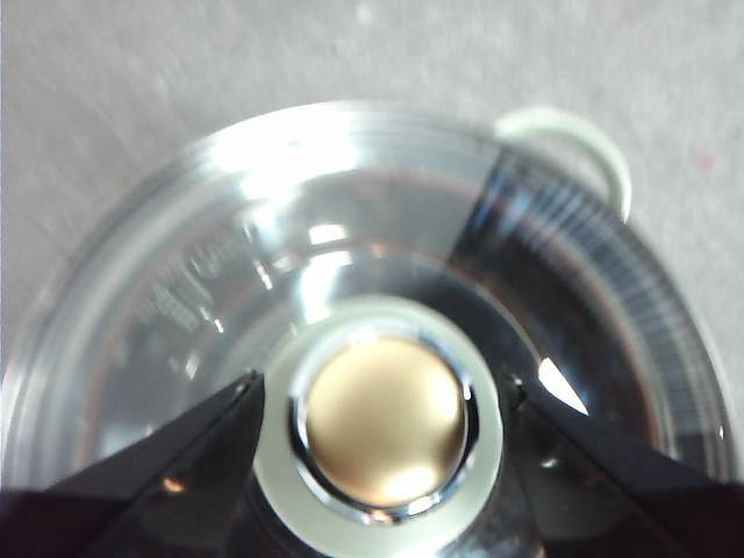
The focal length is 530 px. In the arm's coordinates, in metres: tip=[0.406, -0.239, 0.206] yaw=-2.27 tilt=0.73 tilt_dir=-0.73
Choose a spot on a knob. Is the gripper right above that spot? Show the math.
Knob: at (383, 422)
Going straight down, the gripper lands at: (380, 386)
Offset right in the image ≈ 0.000 m
Offset up in the image ≈ -0.009 m
Image right, in the arm's axes = (cos(yaw), sin(yaw)) = (cos(-2.27), sin(-2.27)) = (-0.644, -0.765)
Image up, in the arm's axes = (-sin(yaw), cos(yaw)) = (0.765, -0.644)
Move = offset right × image right + offset up × image up = 0.000 × (-0.644, -0.765) + (-0.009) × (0.765, -0.644) = (-0.007, 0.006) m
Goal = tip + move = (0.406, -0.239) + (-0.007, 0.006) = (0.399, -0.233) m
Distance to move = √((-0.007)² + 0.006²) = 0.009 m
Lined up (within 0.02 m)? 0.009 < 0.02, so yes
